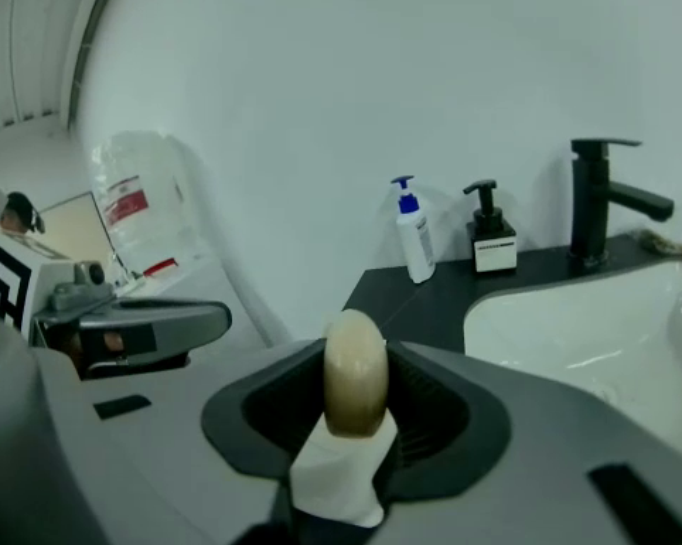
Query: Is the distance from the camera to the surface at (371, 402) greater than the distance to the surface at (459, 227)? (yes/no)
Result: No
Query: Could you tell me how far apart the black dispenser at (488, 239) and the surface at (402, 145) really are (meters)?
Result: 0.203m
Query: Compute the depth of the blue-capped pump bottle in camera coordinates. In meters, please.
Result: 0.307m
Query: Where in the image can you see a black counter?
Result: (391, 297)
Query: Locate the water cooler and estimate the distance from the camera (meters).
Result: I can't answer that: there isn't a water cooler in the photo.
